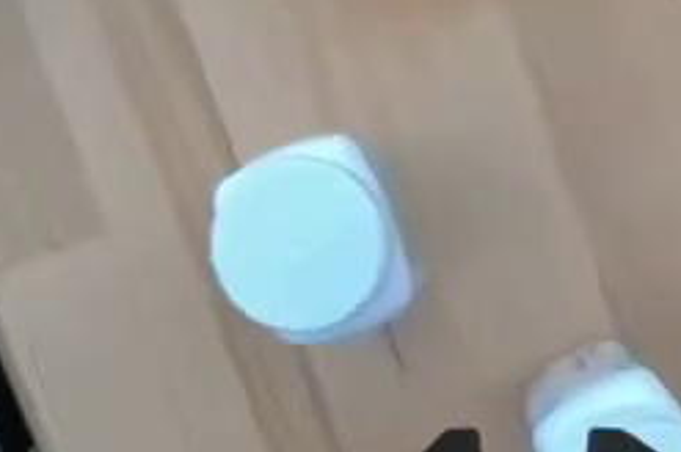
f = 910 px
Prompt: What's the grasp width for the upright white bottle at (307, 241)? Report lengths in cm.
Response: 4.2

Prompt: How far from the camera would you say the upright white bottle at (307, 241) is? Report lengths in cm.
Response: 19.6

